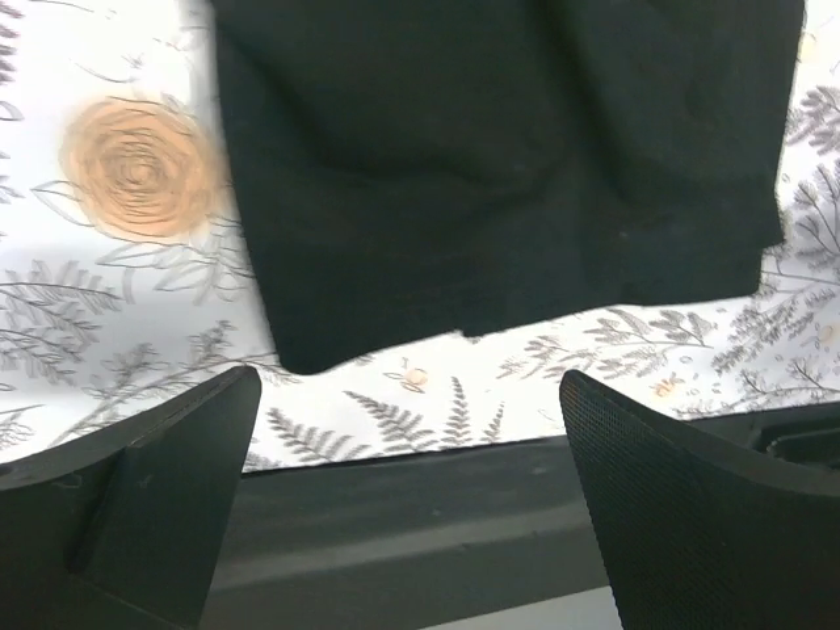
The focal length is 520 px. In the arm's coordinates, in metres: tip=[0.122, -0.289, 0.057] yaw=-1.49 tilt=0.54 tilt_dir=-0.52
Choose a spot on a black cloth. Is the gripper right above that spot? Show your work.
Black cloth: pixel (477, 167)
Going straight down, the gripper lands at: (373, 329)
Offset right in the image ≈ 0.034 m
Offset up in the image ≈ 0.054 m
Image right, in the arm's axes = (cos(yaw), sin(yaw)) = (cos(-1.49), sin(-1.49)) = (0.081, -0.997)
Image up, in the arm's axes = (-sin(yaw), cos(yaw)) = (0.997, 0.081)
Move = offset right × image right + offset up × image up = 0.034 × (0.081, -0.997) + 0.054 × (0.997, 0.081) = (0.057, -0.030) m
Target = tip + move = (0.122, -0.289) + (0.057, -0.030) = (0.179, -0.319) m
Distance to move = √(0.057² + (-0.030)²) = 0.064 m
Lined up (within 0.02 m)? 0.064 ≥ 0.02, so no
